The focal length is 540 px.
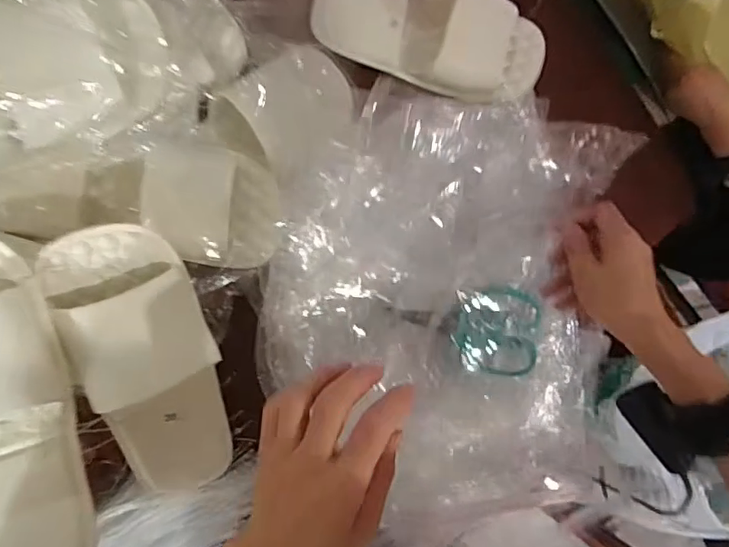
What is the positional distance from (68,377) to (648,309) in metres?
0.424

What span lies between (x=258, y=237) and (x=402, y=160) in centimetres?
14.8

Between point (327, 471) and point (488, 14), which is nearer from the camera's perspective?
point (327, 471)

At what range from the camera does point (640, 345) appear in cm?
41.7

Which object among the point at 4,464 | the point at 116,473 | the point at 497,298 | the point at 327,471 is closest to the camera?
the point at 327,471

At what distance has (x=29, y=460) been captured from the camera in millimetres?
347

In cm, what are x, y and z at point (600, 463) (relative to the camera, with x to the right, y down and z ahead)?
(35.1, 28.5, 80.8)

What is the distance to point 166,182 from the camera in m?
0.433

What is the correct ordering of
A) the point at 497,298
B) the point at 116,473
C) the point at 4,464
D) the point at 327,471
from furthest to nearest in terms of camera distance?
the point at 497,298 → the point at 116,473 → the point at 4,464 → the point at 327,471

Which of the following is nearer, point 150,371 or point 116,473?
point 150,371

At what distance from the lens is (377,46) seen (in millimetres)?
548

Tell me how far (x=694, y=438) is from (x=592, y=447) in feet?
1.542

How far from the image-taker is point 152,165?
42.6cm

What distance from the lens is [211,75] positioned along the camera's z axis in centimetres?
48.4

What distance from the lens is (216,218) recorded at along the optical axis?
0.451 m

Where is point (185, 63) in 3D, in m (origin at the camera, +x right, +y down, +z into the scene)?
(-0.157, -0.183, 0.474)

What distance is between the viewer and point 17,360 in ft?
1.138

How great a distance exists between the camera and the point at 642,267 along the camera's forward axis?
1.412ft

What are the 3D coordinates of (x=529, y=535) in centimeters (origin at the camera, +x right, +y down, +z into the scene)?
(41.1, 65.4, 133.5)

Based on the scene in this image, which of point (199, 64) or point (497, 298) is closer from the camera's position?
point (199, 64)

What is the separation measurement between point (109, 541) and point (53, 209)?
0.277 meters

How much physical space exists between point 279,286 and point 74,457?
0.206 m

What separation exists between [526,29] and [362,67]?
175 millimetres
